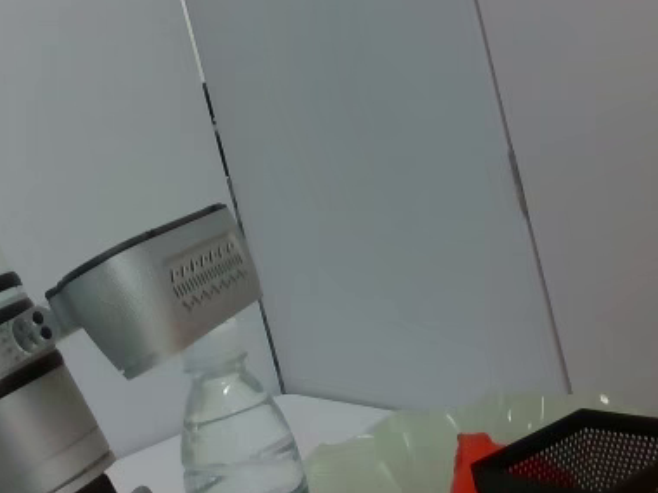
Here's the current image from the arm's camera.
Prompt: the depth at point 158,130?
Response: It's 102.0 centimetres away.

Prompt: I'd like to know which is nearer the camera: point 291,127 or point 19,424.
Response: Point 19,424, I think.

Prompt: Please give distance of point 291,127 from point 283,33.
Response: I get 8.5 centimetres.

Prompt: Can you see whether point 241,142 or point 366,471 is farther from the camera?
Response: point 241,142

